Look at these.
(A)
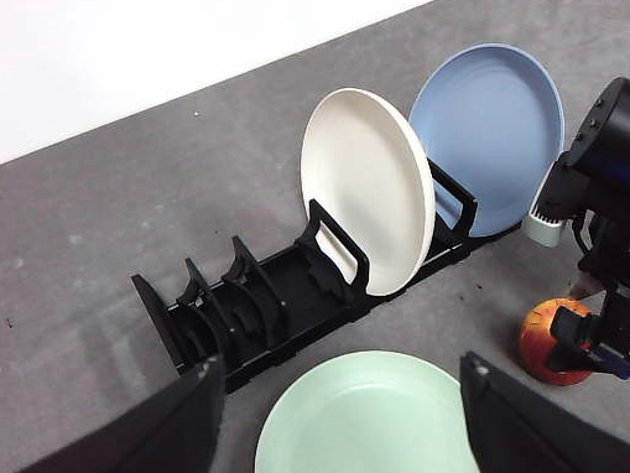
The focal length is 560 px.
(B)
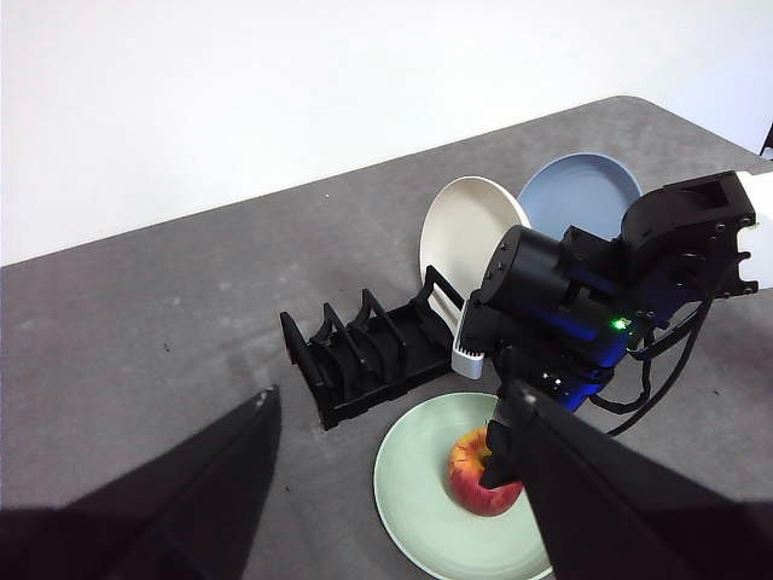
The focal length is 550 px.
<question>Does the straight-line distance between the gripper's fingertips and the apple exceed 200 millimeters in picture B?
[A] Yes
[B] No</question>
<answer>A</answer>
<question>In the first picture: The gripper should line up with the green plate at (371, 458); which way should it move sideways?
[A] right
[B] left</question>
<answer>A</answer>
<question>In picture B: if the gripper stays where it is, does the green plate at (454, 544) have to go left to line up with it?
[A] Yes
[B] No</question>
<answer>A</answer>
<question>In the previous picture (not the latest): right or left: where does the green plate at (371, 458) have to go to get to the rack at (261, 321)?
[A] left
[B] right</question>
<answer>A</answer>
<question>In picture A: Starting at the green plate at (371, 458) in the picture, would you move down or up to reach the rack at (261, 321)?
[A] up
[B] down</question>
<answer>A</answer>
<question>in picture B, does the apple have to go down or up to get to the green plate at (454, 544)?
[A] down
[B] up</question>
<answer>A</answer>
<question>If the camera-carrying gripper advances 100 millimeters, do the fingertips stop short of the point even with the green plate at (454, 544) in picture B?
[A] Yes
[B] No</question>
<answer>A</answer>
